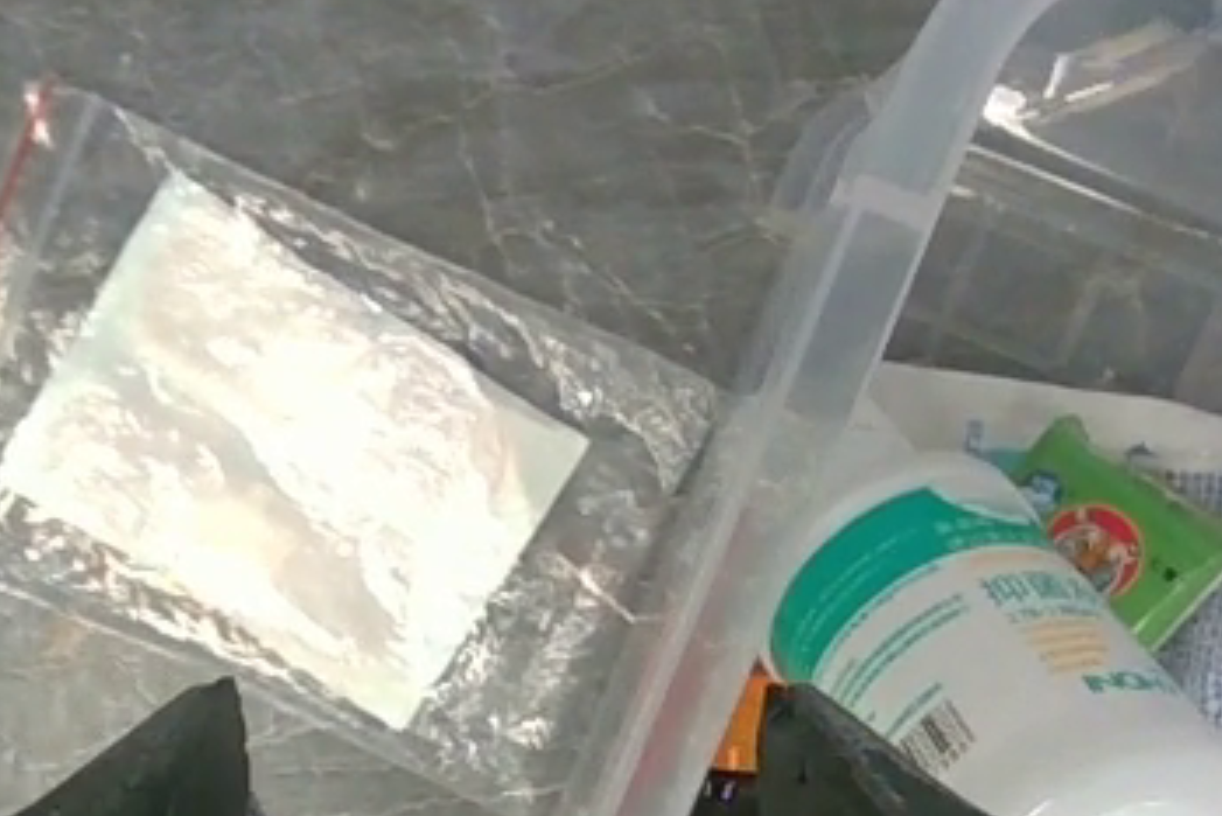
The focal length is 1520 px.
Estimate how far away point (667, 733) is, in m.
0.161
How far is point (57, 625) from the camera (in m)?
0.282
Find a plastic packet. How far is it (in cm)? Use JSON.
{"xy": [267, 443], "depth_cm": 27.3}
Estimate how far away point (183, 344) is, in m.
0.271
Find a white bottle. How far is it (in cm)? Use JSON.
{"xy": [940, 625], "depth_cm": 19.6}
